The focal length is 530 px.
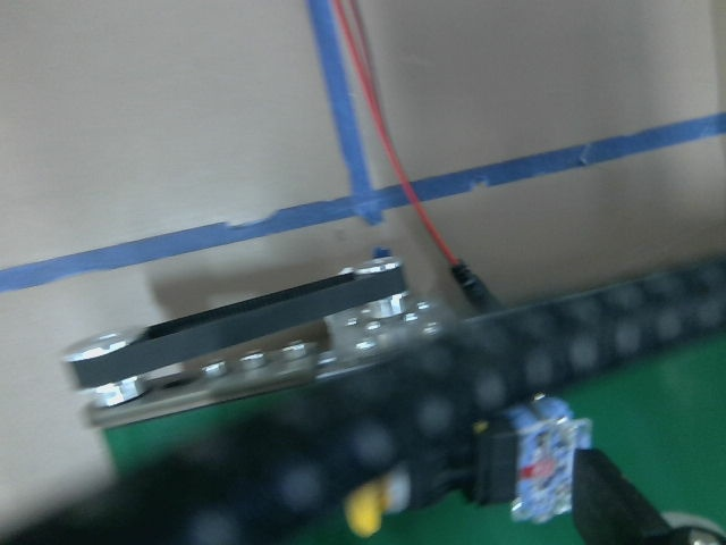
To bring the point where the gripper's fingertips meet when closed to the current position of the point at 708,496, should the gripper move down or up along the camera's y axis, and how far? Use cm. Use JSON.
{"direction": "down", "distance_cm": 2.8}

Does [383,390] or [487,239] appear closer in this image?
[383,390]

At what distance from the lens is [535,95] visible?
239mm

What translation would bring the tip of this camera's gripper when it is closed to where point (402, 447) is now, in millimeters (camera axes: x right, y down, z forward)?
(-1, -2, 10)

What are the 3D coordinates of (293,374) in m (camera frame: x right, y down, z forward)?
(-0.025, 0.034, 0.181)

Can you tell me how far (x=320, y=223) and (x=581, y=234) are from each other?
0.125 m

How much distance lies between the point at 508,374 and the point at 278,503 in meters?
0.087

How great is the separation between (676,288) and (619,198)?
6.6 centimetres

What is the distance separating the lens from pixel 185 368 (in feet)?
0.610

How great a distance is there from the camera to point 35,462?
0.251m

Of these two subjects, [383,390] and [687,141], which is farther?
[687,141]

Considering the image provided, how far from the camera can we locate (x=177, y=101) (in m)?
0.226

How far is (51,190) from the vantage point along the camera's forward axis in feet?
0.749

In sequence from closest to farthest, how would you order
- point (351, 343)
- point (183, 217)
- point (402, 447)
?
1. point (402, 447)
2. point (351, 343)
3. point (183, 217)

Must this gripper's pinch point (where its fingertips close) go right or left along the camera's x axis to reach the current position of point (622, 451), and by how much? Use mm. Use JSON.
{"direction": "right", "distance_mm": 83}

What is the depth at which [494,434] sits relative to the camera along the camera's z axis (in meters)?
0.172

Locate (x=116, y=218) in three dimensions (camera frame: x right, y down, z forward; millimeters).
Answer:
(-111, -25, 233)

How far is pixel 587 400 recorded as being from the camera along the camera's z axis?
0.626ft

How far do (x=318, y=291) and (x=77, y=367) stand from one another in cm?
8.4

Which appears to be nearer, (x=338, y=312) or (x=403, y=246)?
(x=338, y=312)

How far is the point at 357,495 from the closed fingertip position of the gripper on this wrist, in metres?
0.021

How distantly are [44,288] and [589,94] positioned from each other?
0.262 m

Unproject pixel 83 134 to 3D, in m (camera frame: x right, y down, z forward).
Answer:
(-0.121, -0.060, 0.225)

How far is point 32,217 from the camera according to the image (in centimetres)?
23.0

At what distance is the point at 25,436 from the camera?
0.814 feet

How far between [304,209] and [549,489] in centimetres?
15.0

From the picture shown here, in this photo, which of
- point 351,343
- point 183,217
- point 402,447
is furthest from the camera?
point 183,217
